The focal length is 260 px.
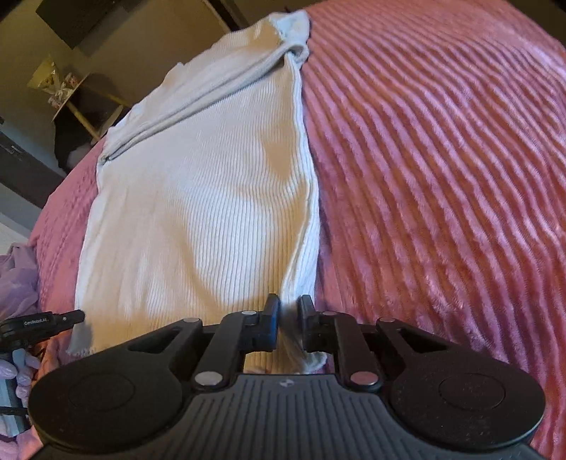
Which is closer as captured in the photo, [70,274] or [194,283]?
[194,283]

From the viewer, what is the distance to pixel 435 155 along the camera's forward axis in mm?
145

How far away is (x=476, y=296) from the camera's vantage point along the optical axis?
10.8 cm

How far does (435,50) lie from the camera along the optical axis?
0.17 meters

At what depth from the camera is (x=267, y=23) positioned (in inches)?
12.56

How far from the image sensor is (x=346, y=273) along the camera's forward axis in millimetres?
152

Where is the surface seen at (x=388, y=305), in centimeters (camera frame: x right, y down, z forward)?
(5.5, 3.5, 13.2)

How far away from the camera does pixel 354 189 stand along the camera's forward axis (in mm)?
168

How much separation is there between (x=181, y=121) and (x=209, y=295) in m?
0.27

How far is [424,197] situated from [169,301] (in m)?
0.19

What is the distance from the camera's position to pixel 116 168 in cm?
36.0

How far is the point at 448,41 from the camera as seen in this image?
0.17m

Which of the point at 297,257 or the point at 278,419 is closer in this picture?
the point at 278,419

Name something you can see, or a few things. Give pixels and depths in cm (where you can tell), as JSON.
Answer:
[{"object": "lilac cloth", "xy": [18, 280]}, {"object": "pink ribbed blanket", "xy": [442, 159], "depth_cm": 14.2}]

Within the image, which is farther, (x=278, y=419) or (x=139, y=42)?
(x=139, y=42)

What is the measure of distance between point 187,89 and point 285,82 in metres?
0.18

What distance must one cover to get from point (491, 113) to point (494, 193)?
0.228 ft

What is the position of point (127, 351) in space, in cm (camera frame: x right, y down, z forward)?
(-4.5, 3.2, 6.0)
